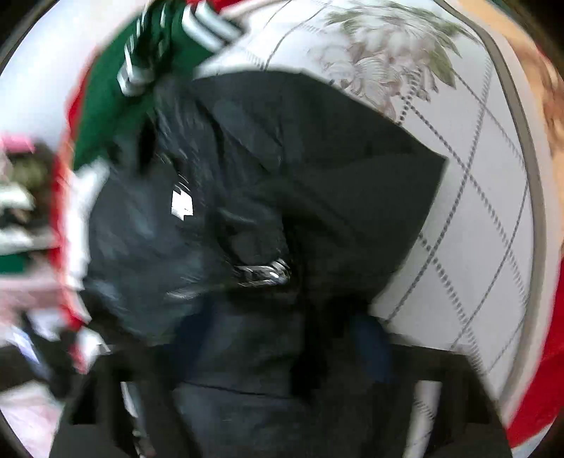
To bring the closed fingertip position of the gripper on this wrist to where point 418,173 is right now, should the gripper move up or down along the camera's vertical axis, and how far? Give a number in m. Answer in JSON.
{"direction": "up", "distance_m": 0.074}

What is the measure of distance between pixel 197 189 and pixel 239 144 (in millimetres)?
41

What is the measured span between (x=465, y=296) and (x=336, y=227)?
0.111 meters

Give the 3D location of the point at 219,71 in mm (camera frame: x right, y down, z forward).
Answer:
(-62, -166, 165)

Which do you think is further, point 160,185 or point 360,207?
point 160,185

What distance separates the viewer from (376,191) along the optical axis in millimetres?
106

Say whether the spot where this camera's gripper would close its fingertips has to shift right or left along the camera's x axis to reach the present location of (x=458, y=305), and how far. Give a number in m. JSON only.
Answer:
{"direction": "right", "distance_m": 0.122}

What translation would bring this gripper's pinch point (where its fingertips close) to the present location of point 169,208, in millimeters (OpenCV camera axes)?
(-84, -58, 17)

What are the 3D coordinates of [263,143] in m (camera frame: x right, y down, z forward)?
(-0.011, -0.057, 0.125)

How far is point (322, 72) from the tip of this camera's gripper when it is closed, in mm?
169

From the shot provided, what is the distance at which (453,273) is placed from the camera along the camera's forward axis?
11.2cm

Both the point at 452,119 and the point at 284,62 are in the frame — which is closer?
the point at 452,119

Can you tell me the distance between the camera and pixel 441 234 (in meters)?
0.115

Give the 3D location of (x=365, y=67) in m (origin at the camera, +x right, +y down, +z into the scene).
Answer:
(0.065, -0.132, 0.122)

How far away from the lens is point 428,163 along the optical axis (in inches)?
4.18

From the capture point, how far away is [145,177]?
156 millimetres

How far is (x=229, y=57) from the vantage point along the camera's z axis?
0.162 m

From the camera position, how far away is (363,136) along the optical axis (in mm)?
120

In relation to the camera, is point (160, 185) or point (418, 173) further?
point (160, 185)

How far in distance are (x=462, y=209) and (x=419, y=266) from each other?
51 millimetres

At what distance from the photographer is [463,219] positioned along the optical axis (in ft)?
0.355

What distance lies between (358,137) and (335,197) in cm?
4.7

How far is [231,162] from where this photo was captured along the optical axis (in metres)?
0.130

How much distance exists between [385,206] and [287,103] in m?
0.090

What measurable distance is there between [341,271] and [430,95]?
14.6 centimetres
